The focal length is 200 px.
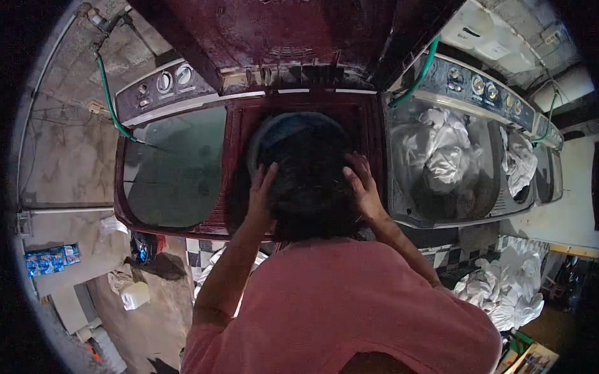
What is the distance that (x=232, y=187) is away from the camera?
48.7 centimetres

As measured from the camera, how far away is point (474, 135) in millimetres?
548

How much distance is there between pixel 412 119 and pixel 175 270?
72.57 inches

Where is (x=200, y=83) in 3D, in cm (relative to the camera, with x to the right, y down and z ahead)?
(-26.8, -27.4, 41.9)

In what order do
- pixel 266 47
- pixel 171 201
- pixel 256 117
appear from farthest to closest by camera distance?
pixel 171 201, pixel 256 117, pixel 266 47

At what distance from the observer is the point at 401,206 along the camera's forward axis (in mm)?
463

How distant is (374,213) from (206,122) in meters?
0.866

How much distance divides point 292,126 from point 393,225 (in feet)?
1.179

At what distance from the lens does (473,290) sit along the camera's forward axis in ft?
2.606

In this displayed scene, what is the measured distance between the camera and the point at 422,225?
0.461 meters

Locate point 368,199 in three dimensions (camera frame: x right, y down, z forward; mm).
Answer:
(126, 22, 342)

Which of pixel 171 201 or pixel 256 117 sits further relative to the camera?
pixel 171 201

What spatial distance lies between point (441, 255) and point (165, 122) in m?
2.141

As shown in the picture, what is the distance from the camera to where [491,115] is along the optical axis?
41.5cm

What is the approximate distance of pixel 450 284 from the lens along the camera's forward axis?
110.2 centimetres

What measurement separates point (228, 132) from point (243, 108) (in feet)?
0.269

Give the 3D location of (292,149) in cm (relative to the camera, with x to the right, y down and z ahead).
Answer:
(-1.8, -9.7, 50.2)

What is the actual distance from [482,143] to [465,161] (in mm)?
141

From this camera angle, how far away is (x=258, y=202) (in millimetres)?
352

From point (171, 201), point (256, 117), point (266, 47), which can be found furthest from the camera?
point (171, 201)

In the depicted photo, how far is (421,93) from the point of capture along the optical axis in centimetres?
44.8

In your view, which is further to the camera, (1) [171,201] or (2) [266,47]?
(1) [171,201]
